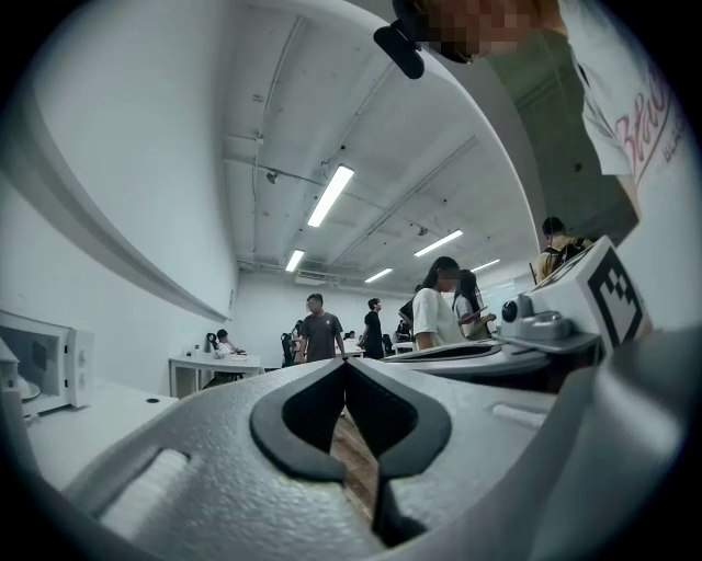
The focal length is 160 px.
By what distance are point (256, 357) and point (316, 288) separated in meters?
3.37

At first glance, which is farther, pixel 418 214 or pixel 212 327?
pixel 418 214

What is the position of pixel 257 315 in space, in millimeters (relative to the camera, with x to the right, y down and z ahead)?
(-2603, 1052, 4349)

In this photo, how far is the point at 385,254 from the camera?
4.98 meters

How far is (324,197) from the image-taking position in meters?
2.09

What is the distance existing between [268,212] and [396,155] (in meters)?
2.40

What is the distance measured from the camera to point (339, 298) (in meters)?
5.55

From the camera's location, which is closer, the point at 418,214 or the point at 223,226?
the point at 223,226

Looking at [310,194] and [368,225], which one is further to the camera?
[368,225]

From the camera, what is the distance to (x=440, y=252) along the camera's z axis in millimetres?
5000

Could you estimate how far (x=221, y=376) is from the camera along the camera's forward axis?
251.9 centimetres

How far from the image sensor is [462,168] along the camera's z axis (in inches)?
88.05

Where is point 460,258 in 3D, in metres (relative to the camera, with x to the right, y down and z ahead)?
(4.006, -0.731, 5.287)

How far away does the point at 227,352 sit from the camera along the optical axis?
2375 mm

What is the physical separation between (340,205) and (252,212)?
5.088 feet

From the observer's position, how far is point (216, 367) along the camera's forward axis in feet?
4.37

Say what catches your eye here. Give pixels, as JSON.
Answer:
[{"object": "microwave", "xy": [42, 366]}]

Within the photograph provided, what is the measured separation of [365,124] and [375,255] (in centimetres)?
365.5
